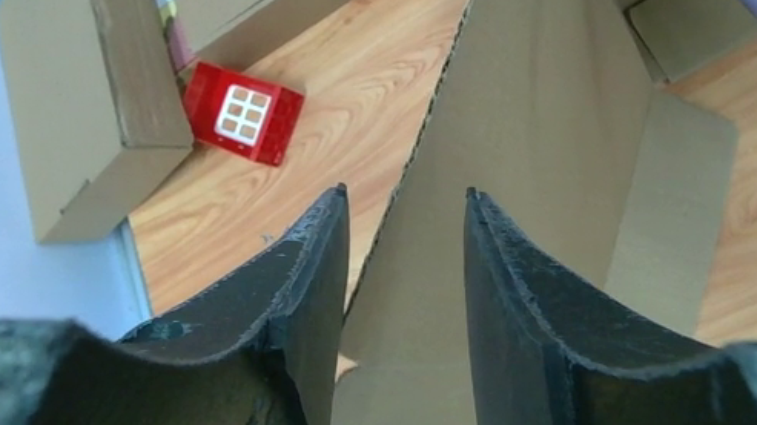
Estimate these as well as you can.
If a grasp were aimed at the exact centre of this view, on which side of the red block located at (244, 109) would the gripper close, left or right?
Right.
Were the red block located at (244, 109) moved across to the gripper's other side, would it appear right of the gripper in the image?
Yes.
